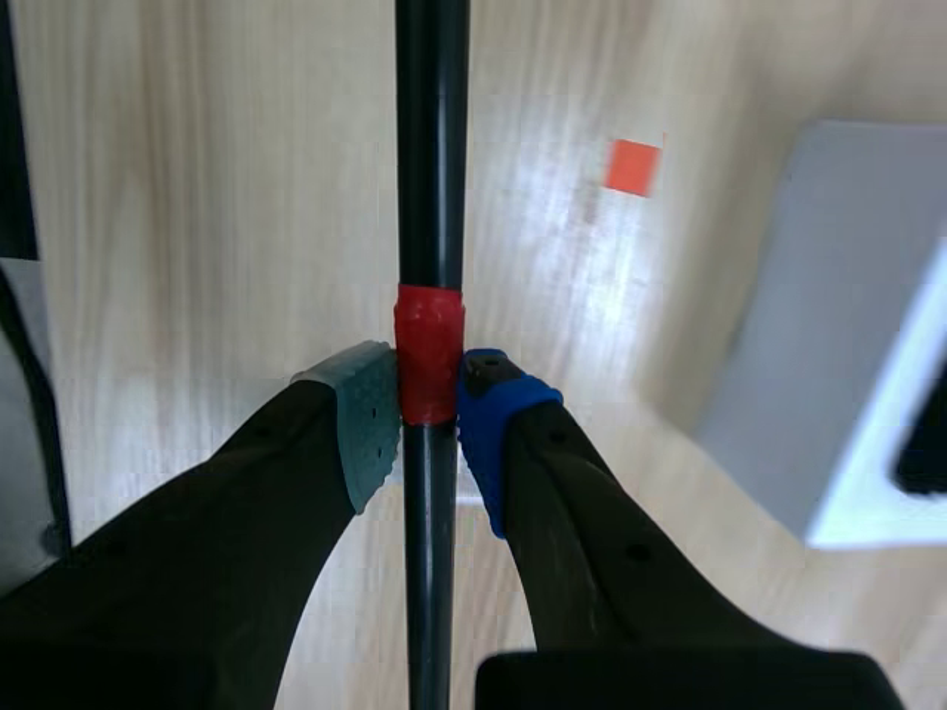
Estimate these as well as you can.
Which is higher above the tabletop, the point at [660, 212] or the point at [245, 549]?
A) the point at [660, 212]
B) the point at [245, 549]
B) the point at [245, 549]
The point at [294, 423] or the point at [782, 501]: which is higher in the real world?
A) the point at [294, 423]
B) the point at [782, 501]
A) the point at [294, 423]
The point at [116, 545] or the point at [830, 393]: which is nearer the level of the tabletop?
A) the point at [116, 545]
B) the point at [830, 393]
B) the point at [830, 393]
